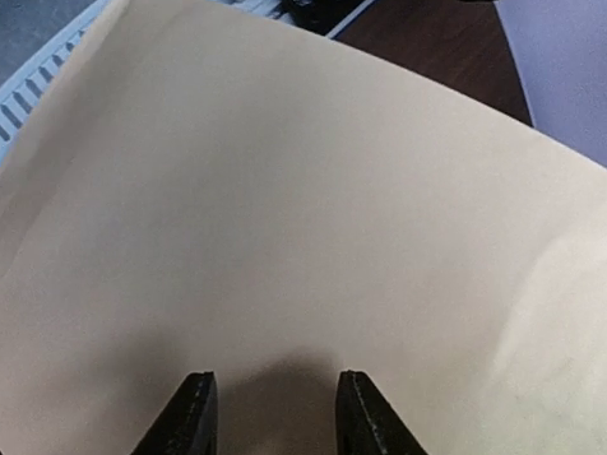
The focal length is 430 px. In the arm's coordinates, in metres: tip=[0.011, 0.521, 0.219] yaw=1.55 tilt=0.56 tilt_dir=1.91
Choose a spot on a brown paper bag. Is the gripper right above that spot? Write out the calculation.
Brown paper bag: pixel (234, 195)
Spot straight below the gripper: (250, 365)
Gap right in the picture ≈ 0.013 m, after correcting for the viewing angle (in raw pixels, the point is left of the landing spot)
Gap up in the picture ≈ 0.036 m
Picture right, in the arm's axes = (cos(yaw), sin(yaw)) = (cos(1.55), sin(1.55)) = (0.021, 1.000)
Picture up, in the arm's axes = (-sin(yaw), cos(yaw)) = (-1.000, 0.021)
Move = gap right × picture right + gap up × picture up = 0.013 × (0.021, 1.000) + 0.036 × (-1.000, 0.021) = (-0.036, 0.014) m
Goal = tip + move = (0.011, 0.521) + (-0.036, 0.014) = (-0.025, 0.535) m
Length of the move = √((-0.036)² + 0.014²) = 0.039 m
Lined up (within 0.02 m)? 0.039 ≥ 0.02, so no
